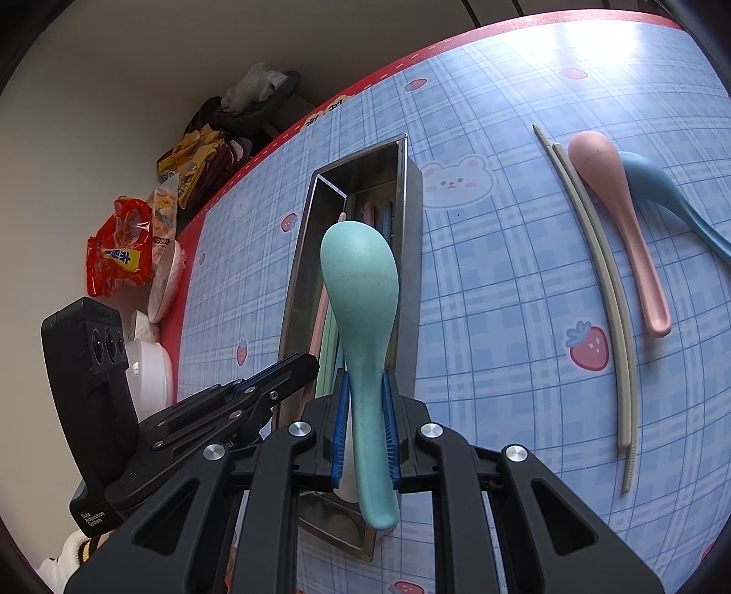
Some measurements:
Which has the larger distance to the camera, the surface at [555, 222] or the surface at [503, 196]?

the surface at [503, 196]

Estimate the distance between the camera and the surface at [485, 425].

140 mm

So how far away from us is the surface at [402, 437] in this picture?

79 mm

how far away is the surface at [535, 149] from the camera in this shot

156 mm

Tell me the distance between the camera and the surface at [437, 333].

173 mm

